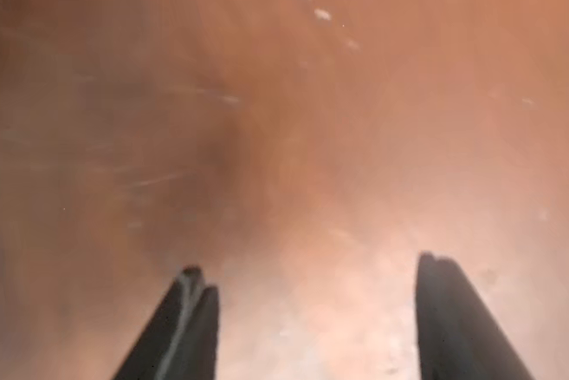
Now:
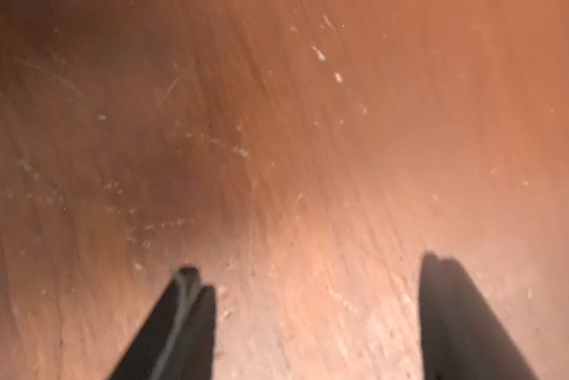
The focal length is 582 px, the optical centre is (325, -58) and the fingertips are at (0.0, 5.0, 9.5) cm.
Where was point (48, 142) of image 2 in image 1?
[33, 109]
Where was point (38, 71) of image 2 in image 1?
[15, 38]
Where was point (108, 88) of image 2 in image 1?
[88, 48]
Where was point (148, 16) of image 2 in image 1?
out of view
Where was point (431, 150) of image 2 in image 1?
[425, 78]
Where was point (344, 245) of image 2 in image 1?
[344, 183]
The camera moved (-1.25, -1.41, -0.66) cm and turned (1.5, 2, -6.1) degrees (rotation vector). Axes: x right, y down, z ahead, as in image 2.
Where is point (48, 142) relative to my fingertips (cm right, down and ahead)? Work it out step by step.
Match in image 1: (33, 109)
Lens distortion: small
Corrected for the turn = (33, 109) rotated by (-1.5, -2, 6.1) degrees = (-13, 95)
Parallax in x = -13 - 48 = -61 px
Pixels from centre = -13 - 325 = -338 px
Depth = (focal length * move right - pixels from centre * move ahead) / parallax = (582 * (-1.25) - (-338) * (-0.66)) / (-61) = (-727.5 - 223.08) / (-61) = -950.58 / (-61) = 15.6 cm
Right of the camera ~ -7.4 cm
Down from the camera ~ 5.0 cm
Offset = (right, down, depth) - fingertips = (-7.4, 5.0, 15.6) - (0.0, 5.0, 9.5) = (-7.4, 0.0, 6.1) cm
Would closing now pinch that exact spot? no
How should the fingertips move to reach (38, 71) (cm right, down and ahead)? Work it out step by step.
Match in image 1: (15, 38)
Lens distortion: small
Corrected for the turn = (15, 38) rotated by (-1.5, -2, 6.1) degrees = (-22, 20)
Parallax in x = -22 - 38 = -60 px
Pixels from centre = -22 - 325 = -347 px
Depth = (focal length * move right - pixels from centre * move ahead) / parallax = (582 * (-1.25) - (-347) * (-0.66)) / (-60) = (-727.5 - 229.02) / (-60) = -956.52 / (-60) = 15.9 cm
Right of the camera ~ -7.8 cm
Down from the camera ~ 3.3 cm
Offset = (right, down, depth) - fingertips = (-7.8, 3.3, 15.9) - (0.0, 5.0, 9.5) = (-7.8, -1.7, 6.4) cm
Would closing now pinch that exact spot? no
